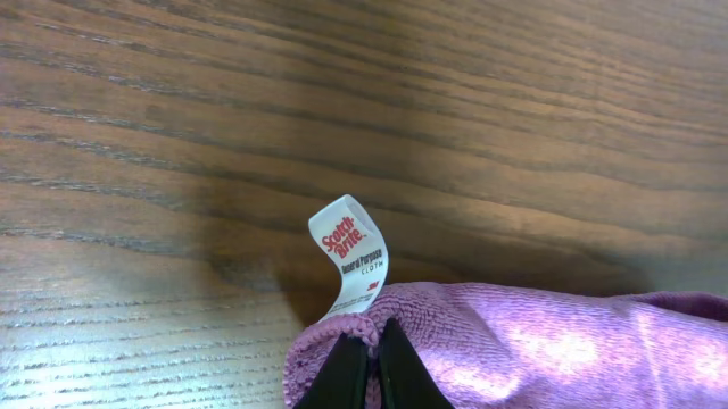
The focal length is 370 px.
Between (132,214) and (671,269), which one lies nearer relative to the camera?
(132,214)

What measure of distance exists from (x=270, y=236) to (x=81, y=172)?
5.7 cm

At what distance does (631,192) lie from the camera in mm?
198

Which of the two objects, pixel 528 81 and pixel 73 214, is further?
pixel 528 81

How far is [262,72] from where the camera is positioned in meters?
0.12

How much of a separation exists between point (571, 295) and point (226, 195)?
0.496 feet

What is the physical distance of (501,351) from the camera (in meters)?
0.14

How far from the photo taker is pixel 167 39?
0.11m

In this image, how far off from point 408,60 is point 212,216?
93 millimetres

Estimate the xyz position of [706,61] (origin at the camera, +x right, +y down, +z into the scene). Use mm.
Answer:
(205, -87, 221)

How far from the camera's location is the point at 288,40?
12.6 cm

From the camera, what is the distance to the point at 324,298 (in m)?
0.13

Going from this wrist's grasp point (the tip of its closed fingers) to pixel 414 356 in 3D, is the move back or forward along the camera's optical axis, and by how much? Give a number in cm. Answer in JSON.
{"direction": "back", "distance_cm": 2.3}

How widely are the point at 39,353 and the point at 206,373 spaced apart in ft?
0.15

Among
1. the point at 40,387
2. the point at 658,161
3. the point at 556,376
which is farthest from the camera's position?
the point at 658,161

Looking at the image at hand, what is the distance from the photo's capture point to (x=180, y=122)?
11.4 cm

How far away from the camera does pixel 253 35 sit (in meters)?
0.12

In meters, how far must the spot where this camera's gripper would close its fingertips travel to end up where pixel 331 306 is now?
0.04

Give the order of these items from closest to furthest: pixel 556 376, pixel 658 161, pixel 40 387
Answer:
pixel 40 387 → pixel 556 376 → pixel 658 161

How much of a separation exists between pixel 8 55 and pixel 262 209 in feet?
0.26

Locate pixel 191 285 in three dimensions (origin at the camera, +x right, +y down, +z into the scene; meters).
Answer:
(-0.056, 0.026, 0.117)

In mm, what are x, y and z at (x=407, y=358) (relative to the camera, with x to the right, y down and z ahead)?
(8, 29, 70)

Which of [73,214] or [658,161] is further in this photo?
[658,161]

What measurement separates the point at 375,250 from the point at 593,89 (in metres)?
0.15

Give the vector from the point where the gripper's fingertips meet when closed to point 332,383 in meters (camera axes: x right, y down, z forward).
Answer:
(-0.005, -0.004, -0.033)

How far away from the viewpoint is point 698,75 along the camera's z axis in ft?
0.72

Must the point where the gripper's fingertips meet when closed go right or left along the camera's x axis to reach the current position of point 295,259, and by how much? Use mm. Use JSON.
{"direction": "left", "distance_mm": 24}
